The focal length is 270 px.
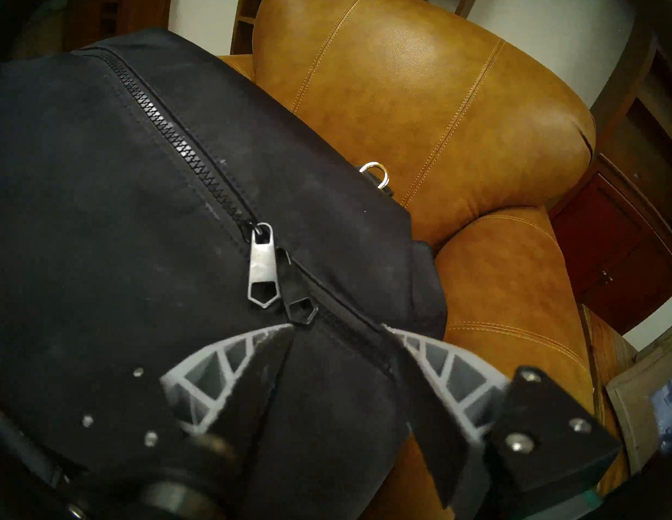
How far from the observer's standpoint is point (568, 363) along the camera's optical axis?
259 mm

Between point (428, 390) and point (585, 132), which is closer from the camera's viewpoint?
point (428, 390)

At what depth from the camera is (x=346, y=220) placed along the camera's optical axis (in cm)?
13.8

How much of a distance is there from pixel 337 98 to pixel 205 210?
0.452 m

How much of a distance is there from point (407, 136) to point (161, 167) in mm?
435

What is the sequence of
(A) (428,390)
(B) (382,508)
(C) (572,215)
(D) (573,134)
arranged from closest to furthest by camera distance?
1. (A) (428,390)
2. (B) (382,508)
3. (D) (573,134)
4. (C) (572,215)

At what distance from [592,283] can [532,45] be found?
3.826 ft

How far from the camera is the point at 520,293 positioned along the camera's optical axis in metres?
0.332

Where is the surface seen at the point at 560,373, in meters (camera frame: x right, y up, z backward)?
(0.247, -0.125, -0.248)

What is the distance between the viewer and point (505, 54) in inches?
15.88

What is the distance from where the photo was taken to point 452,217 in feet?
1.624

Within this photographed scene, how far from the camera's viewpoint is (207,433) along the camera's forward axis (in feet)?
0.183

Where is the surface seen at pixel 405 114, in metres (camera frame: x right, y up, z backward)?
(0.123, 0.257, -0.445)

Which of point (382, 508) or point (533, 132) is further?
point (533, 132)

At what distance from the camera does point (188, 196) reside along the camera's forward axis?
118 millimetres

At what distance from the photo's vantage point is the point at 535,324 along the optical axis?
0.960ft

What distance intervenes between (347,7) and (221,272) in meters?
0.600
